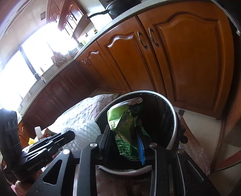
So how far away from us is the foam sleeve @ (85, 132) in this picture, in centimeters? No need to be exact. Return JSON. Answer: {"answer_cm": 15}
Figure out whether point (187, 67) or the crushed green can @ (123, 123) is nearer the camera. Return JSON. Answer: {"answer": "crushed green can @ (123, 123)"}
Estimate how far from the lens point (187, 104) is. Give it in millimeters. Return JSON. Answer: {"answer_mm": 526}
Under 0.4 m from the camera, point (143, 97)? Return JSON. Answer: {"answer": true}
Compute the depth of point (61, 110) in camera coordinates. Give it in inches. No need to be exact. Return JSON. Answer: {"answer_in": 51}
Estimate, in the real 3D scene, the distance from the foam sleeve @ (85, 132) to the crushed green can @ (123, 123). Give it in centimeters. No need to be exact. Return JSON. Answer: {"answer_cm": 8}
